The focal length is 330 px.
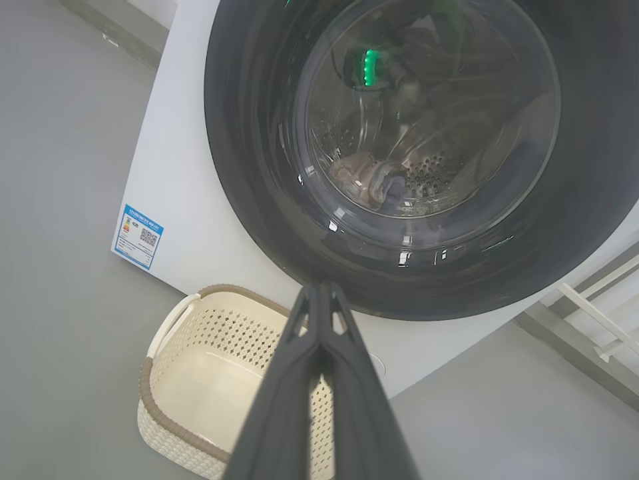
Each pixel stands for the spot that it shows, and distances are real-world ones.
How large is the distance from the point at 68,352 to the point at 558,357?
72.02 inches

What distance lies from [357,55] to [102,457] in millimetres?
564

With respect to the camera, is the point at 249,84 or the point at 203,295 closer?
the point at 249,84

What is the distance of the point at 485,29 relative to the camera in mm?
316

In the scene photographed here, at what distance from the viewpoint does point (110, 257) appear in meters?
0.59

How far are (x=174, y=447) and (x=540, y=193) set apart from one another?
504mm

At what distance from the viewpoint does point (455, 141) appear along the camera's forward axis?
0.38 meters

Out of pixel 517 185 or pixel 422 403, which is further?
pixel 422 403

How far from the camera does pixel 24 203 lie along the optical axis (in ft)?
1.90

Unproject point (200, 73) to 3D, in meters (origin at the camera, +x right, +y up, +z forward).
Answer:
(-0.142, 0.200, 0.399)

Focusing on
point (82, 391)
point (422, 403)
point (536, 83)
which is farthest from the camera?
point (422, 403)

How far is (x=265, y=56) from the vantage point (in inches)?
14.05

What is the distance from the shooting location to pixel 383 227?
0.46 metres

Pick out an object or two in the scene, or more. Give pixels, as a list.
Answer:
- clothes [370, 183]

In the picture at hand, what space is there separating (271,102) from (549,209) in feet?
1.12

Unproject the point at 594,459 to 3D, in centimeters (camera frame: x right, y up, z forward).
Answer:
(92.7, -73.8, 98.2)

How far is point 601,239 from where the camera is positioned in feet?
1.13

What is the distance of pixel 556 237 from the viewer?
36.3 centimetres
